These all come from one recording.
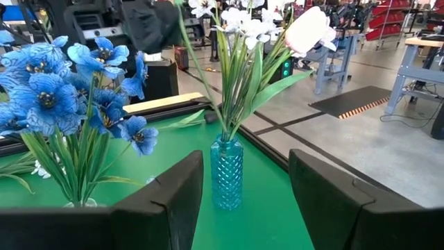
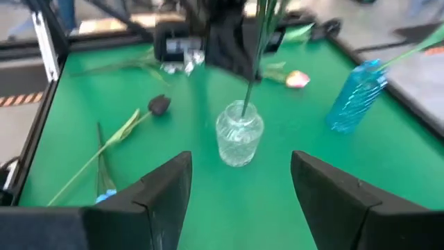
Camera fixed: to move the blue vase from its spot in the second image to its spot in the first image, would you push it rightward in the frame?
no
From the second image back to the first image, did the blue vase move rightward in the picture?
no
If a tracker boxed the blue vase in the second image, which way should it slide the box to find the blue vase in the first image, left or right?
left
